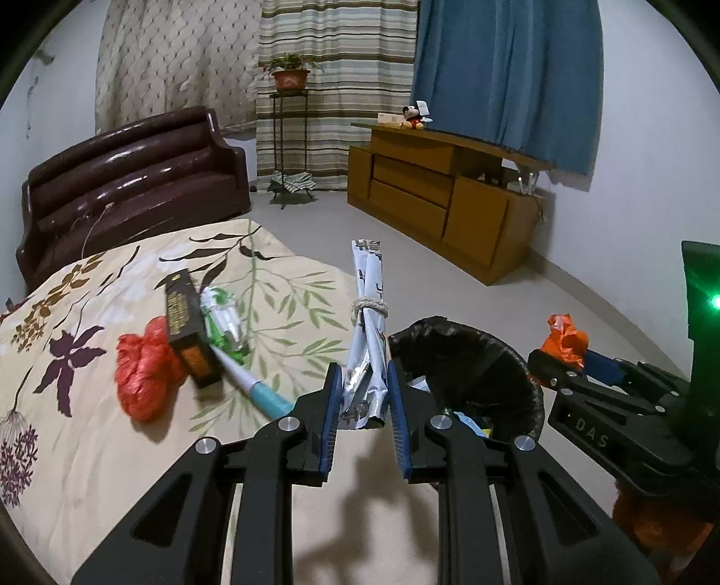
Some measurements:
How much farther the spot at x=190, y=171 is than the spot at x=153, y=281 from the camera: 1.44 meters.
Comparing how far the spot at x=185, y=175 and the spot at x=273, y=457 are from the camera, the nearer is the spot at x=273, y=457.
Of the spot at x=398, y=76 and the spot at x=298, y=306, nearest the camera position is the spot at x=298, y=306.
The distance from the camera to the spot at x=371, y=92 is 1.78 meters.
